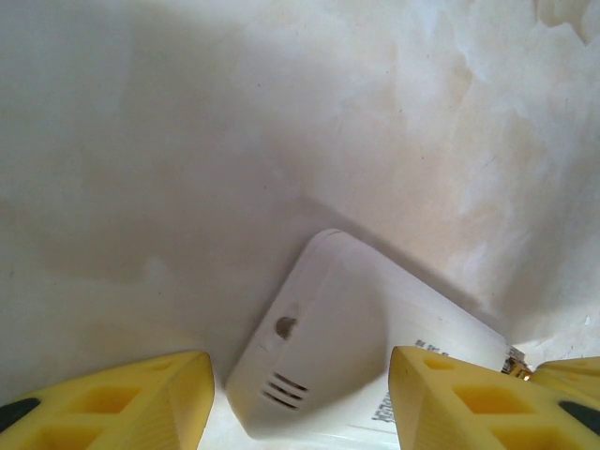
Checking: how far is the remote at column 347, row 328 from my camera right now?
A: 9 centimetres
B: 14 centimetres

A

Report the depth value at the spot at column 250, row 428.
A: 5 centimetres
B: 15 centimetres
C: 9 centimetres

C

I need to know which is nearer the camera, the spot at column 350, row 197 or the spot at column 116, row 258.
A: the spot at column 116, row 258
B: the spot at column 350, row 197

A

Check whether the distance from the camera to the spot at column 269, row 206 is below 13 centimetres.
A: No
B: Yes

B

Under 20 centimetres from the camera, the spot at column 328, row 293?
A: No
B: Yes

B

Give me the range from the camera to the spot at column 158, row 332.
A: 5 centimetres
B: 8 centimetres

B

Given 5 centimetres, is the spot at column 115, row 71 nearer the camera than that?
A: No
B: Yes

A

